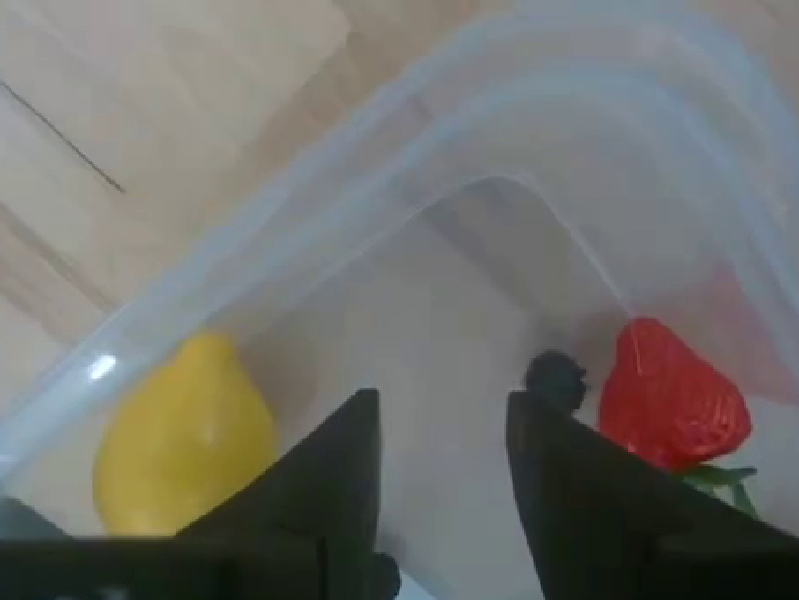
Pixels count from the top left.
Scanning this photo from top to bottom, which do you reach first, the tupperware or the red strawberry located at (671, 392)?
Options: the tupperware | the red strawberry
Answer: the tupperware
Going to the yellow lemon and then back again, does the gripper move leftward first, in the camera's view?
Options: no | yes
Answer: yes
Taking x as the pixel column, increasing rightward, which object would argmax over x return: the yellow lemon or the tupperware?
Options: the yellow lemon | the tupperware
Answer: the tupperware
In the camera image, if the gripper moves a little to the left, is it moving away from or toward the tupperware?
Options: away from | toward
Answer: away from
